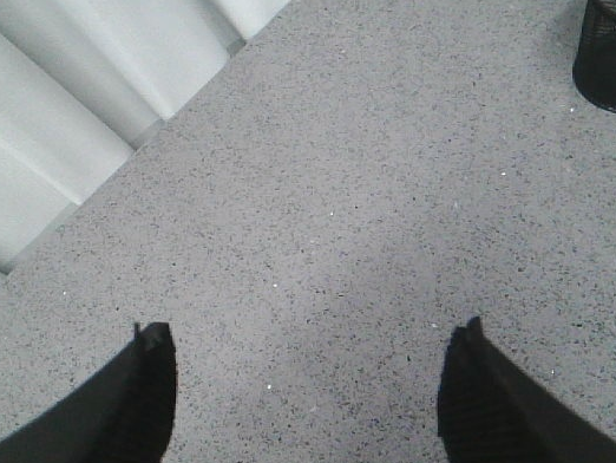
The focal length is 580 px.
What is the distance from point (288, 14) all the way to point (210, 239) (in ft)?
0.804

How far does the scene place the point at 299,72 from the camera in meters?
0.535

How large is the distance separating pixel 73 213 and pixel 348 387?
0.297m

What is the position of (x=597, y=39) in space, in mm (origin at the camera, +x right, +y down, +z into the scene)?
(207, -137, 412)

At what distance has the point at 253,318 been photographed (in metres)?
0.443

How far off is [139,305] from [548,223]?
318 millimetres

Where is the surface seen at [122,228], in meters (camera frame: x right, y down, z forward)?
(-0.162, -0.003, 0.509)

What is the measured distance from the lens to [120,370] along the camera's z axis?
9.2 centimetres

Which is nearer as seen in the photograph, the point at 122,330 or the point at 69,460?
the point at 69,460

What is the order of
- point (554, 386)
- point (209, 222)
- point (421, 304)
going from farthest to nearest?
point (209, 222)
point (421, 304)
point (554, 386)

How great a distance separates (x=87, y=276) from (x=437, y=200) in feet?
0.970

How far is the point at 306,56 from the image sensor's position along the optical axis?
1.774ft

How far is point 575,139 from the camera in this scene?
437 millimetres

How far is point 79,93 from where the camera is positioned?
18.91 inches

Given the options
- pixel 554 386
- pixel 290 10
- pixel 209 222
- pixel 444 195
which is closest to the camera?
pixel 554 386

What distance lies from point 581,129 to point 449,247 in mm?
137

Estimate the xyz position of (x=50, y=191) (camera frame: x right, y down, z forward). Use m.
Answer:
(-0.227, -0.035, 0.515)

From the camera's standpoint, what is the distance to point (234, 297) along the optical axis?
454 mm

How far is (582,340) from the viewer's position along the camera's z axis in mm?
378

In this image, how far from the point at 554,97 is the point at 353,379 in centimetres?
26.8

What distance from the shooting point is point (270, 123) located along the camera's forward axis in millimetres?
518

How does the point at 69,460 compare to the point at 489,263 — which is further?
the point at 489,263

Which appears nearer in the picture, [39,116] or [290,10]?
[39,116]
